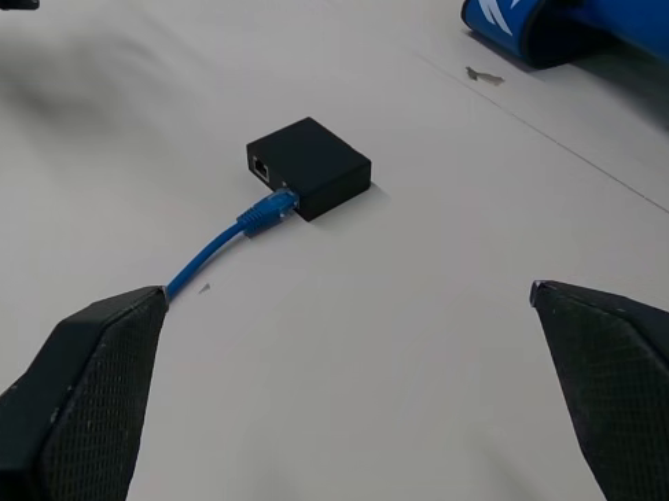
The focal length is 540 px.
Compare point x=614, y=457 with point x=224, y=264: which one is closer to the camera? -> Between point x=614, y=457 and point x=224, y=264, the one closer to the camera is point x=614, y=457.
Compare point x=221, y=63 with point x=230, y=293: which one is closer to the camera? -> Between point x=221, y=63 and point x=230, y=293, the one closer to the camera is point x=230, y=293.
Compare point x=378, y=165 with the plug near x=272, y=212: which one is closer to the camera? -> Between point x=378, y=165 and the plug near x=272, y=212, the one closer to the camera is the plug near x=272, y=212.
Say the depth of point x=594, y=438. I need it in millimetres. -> Point x=594, y=438 appears at a camera distance of 85 mm.
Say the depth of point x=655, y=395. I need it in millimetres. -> Point x=655, y=395 is at a depth of 71 mm.
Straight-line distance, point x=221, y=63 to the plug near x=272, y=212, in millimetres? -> The distance separating point x=221, y=63 and the plug near x=272, y=212 is roughly 178 mm.
